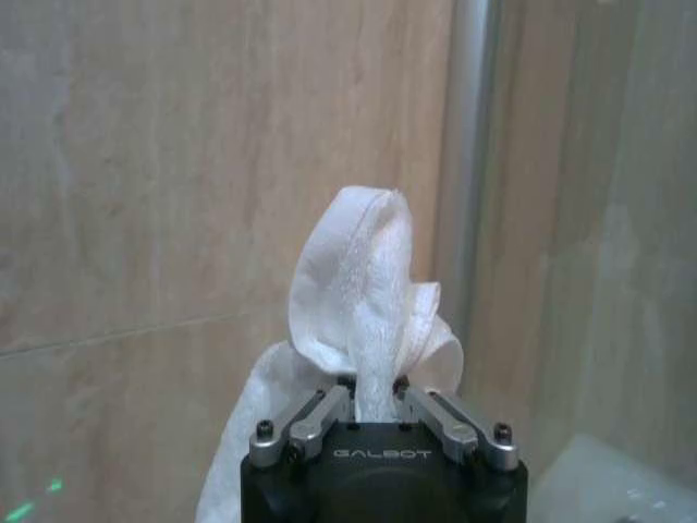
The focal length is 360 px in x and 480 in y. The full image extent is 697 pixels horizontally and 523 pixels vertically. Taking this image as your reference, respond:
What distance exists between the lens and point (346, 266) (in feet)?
0.57

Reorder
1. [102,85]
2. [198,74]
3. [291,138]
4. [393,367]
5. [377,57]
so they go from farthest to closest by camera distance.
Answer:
[377,57]
[291,138]
[198,74]
[102,85]
[393,367]

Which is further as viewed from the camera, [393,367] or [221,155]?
[221,155]

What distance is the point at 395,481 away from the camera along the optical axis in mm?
114

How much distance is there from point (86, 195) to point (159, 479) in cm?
16.1

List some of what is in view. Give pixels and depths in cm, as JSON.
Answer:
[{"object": "towel", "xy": [364, 316], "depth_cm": 16.8}, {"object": "beige tiled wall", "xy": [163, 195], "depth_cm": 24.2}]

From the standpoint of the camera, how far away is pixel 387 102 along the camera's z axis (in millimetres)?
364

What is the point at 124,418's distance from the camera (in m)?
0.24

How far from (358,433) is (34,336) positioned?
20.2 cm

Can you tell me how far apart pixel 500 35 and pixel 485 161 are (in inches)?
4.34

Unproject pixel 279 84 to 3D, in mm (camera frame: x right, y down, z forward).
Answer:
(-58, -110, 285)

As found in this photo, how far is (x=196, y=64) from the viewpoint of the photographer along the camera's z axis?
0.24 m

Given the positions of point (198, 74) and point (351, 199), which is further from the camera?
point (198, 74)

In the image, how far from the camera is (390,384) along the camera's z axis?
16.2 centimetres

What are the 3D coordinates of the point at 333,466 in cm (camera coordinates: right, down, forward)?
(-0.6, 5.1, 12.0)

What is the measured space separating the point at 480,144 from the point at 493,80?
0.06 meters

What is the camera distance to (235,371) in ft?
0.96

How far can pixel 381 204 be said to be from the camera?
0.18 meters
